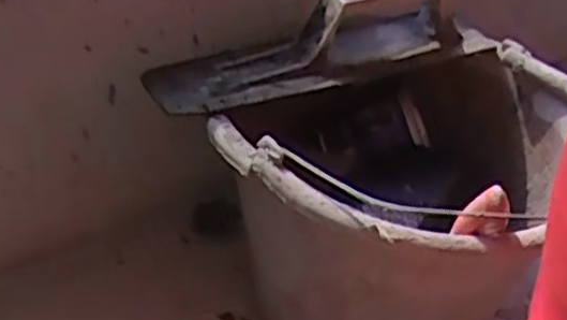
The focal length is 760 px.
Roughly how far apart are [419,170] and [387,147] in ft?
0.125

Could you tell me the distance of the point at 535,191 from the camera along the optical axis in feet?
1.917

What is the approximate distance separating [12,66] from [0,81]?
0.096ft

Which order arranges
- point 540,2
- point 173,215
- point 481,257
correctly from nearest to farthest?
1. point 481,257
2. point 173,215
3. point 540,2

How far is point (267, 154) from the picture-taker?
18.55 inches

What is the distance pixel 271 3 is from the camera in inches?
25.96

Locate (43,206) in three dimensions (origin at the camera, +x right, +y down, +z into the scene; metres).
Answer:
(-0.205, 0.040, 0.653)

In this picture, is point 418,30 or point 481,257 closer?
point 481,257

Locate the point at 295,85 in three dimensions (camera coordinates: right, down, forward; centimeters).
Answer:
(0.9, -5.4, 55.0)

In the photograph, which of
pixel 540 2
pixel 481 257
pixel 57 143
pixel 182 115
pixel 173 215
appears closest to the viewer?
pixel 481 257

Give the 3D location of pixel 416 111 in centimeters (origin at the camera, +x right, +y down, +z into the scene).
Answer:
(10.7, -3.9, 60.6)

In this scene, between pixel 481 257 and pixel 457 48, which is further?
pixel 457 48

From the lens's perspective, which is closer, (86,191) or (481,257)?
(481,257)

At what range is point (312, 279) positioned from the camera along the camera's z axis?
0.526 metres

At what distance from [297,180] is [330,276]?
8.7 cm

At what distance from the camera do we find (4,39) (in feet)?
1.841

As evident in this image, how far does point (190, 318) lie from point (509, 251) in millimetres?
286

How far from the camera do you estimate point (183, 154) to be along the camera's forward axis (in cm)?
60.0

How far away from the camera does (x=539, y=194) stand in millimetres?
581

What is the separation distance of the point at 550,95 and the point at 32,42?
388 mm

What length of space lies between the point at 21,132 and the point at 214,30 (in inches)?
7.15

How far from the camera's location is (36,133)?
0.580 m

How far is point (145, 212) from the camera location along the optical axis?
0.689 m
